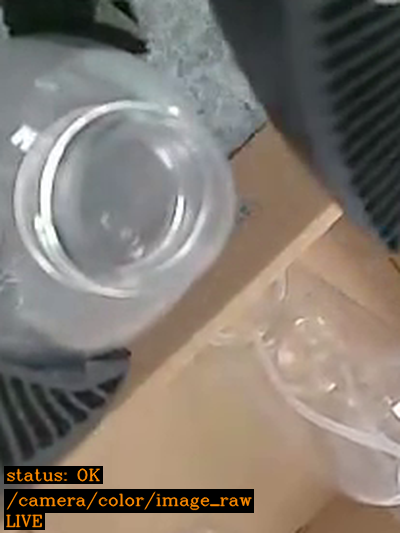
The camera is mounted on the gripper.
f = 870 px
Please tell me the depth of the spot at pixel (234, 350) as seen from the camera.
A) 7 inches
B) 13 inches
B)
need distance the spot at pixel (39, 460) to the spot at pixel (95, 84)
2 inches
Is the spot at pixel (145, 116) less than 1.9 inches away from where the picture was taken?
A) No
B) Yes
A)
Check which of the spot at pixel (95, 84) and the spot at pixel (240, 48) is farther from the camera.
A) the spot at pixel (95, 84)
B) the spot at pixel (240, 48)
A)
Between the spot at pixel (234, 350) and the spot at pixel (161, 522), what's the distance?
3 inches
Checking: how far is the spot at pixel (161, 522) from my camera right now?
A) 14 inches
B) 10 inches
A)
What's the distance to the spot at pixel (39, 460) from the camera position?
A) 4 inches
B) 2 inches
A)
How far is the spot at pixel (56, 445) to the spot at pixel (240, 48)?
2 inches
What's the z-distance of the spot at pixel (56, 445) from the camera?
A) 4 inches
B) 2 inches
A)
